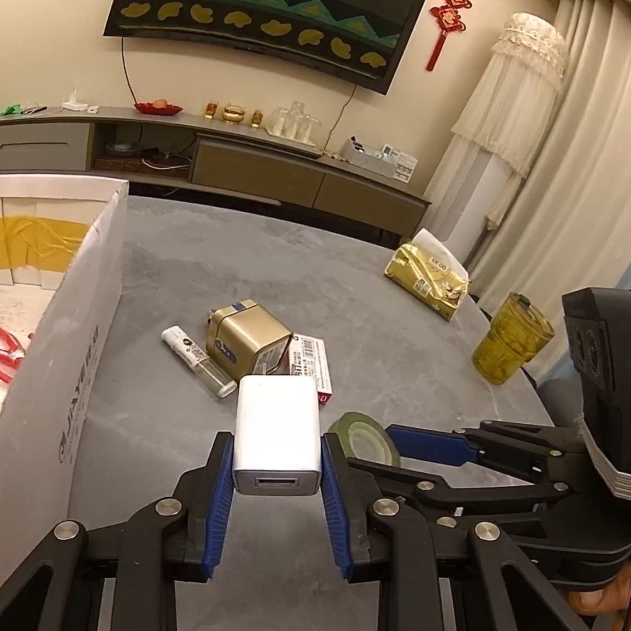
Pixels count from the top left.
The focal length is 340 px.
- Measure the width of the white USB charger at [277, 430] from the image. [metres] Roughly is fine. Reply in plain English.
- The estimated width of the white USB charger at [277, 430] is 0.03 metres.
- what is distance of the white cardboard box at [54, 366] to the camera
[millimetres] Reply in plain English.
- The white cardboard box at [54, 366] lies at roughly 134 millimetres from the camera.
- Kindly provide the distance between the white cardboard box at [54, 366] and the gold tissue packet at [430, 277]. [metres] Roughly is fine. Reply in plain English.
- The 3D distance between the white cardboard box at [54, 366] and the gold tissue packet at [430, 277] comes to 0.51 metres.
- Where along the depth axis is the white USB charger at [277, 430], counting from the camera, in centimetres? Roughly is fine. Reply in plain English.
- In this image, the depth of the white USB charger at [277, 430] is roughly 11 centimetres.
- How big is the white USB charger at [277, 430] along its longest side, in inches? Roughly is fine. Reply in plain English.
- The object referred to as the white USB charger at [277, 430] is roughly 2 inches long.
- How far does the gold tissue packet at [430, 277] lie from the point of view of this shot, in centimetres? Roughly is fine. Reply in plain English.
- The gold tissue packet at [430, 277] lies at roughly 49 centimetres from the camera.
